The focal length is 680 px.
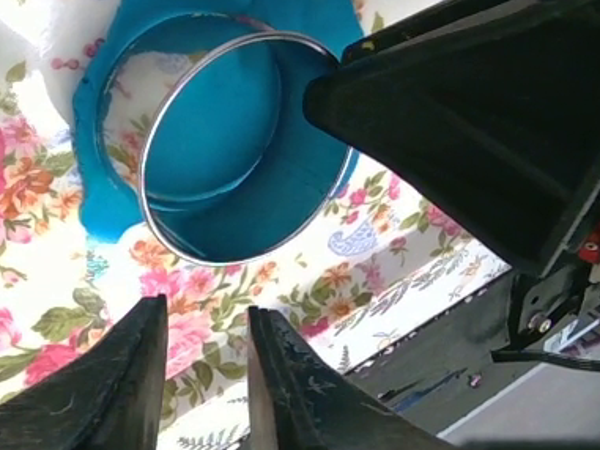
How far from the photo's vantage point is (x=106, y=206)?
21.6 cm

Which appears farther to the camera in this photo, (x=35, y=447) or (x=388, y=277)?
(x=388, y=277)

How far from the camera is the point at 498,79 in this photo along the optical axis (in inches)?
6.32

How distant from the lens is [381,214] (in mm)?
306

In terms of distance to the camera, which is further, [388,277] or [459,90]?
[388,277]

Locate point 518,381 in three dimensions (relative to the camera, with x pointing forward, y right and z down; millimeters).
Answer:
(495, 152, 111)

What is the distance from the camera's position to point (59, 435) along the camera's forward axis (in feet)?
0.24

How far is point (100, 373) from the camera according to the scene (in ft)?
0.32

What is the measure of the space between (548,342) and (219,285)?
11.62 inches

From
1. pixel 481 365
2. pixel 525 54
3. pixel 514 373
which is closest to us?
pixel 525 54

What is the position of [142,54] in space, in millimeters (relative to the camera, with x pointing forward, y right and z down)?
(186, -44, -48)

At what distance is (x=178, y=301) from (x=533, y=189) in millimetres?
144

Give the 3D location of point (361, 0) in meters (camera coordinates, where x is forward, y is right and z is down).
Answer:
(0.236, 0.020, -0.076)

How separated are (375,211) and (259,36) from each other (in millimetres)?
134

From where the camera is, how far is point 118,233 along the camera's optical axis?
0.741 feet

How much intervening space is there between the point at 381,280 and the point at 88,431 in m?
0.25

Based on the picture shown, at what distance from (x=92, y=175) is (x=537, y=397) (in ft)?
1.41

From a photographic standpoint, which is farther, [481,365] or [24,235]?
[481,365]

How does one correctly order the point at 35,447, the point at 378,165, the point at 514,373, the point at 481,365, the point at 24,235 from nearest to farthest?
the point at 35,447
the point at 24,235
the point at 378,165
the point at 481,365
the point at 514,373

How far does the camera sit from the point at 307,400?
90 mm

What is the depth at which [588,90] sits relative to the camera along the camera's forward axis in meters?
0.15

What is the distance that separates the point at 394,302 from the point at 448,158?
0.19m

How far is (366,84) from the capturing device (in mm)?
180
